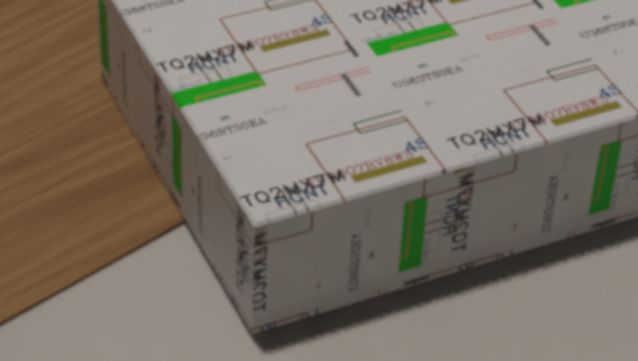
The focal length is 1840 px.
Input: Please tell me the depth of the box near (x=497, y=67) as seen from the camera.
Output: 52.4 centimetres
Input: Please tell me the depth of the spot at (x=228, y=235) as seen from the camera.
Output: 49.5 centimetres
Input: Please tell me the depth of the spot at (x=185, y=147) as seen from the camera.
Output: 51.2 centimetres
